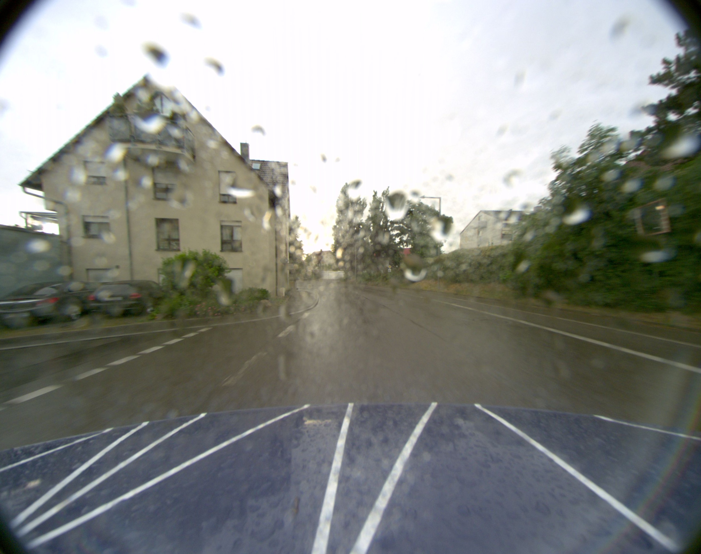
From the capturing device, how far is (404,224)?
4171 centimetres

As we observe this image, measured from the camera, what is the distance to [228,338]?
7171 millimetres

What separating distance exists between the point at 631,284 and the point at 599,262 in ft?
3.92

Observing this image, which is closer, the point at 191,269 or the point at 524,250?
the point at 191,269

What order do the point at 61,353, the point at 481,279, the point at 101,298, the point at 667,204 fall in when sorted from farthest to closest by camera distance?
the point at 481,279
the point at 101,298
the point at 667,204
the point at 61,353

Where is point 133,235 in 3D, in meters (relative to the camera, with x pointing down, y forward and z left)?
(-2.35, 13.15, 11.68)

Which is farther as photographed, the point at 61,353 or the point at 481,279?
the point at 481,279

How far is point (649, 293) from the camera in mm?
7069

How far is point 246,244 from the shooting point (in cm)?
1427

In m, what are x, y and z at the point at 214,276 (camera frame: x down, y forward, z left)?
(-0.16, 10.95, 6.11)

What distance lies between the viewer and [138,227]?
13.2 m

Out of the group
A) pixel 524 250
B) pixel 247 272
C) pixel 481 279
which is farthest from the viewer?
pixel 481 279

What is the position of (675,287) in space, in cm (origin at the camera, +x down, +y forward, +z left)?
(21, 645, -848)

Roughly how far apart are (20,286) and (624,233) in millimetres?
22696

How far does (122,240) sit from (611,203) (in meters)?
21.3

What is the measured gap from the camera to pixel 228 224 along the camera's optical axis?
1410 centimetres

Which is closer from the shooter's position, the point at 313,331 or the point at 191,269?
the point at 313,331

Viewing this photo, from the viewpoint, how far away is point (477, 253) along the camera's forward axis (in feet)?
56.8

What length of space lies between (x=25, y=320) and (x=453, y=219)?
4137cm

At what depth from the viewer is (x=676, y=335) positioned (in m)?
6.02

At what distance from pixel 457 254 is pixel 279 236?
14.2 m

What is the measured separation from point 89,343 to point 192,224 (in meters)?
8.22

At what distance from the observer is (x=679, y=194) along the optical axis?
20.2 feet
